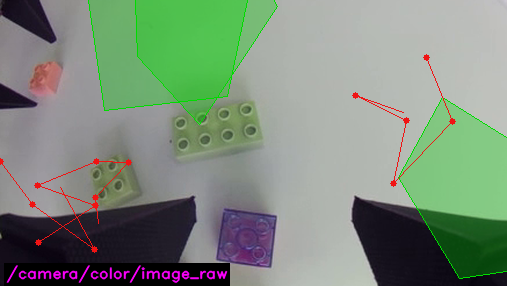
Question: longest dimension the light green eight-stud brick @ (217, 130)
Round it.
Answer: About 6 cm.

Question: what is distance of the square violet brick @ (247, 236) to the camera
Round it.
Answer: About 14 cm.

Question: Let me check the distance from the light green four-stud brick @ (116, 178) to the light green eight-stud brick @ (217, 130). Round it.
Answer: About 8 cm.

